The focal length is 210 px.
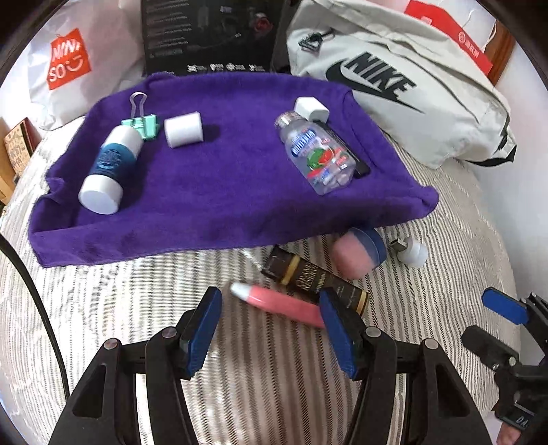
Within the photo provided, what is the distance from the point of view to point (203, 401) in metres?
0.096

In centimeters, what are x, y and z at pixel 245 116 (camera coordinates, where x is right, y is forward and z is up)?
(-2.8, 20.2, 13.2)

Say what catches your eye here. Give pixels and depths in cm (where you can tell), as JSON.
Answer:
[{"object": "white plug", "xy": [310, 108], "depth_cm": 19.0}, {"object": "clear bottle", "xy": [317, 154]}, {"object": "striped bedcover", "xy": [102, 308], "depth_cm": 10.8}, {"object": "white-and-blue bottle", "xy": [110, 164], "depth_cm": 11.6}, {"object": "green clip", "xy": [145, 125], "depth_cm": 16.2}, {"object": "white cap", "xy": [183, 128], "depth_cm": 15.3}]

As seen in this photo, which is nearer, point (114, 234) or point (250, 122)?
point (114, 234)

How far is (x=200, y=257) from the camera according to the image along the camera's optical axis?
13.7 centimetres

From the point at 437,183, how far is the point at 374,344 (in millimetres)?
285

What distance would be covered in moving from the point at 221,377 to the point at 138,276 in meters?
0.087

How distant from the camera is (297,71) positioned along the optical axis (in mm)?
256

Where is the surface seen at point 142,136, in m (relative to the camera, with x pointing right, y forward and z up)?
(-0.130, 0.165, 0.102)

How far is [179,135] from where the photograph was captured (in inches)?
6.09

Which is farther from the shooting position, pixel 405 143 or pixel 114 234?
pixel 405 143

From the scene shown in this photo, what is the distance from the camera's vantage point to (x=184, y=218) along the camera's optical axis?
109mm

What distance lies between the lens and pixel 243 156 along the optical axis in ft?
0.573

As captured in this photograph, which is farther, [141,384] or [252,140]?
[252,140]

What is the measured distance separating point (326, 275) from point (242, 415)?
10.9 centimetres

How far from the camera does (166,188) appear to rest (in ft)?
0.494

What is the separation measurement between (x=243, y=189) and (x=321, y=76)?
22.8cm

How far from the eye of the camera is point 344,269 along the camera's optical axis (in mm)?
140
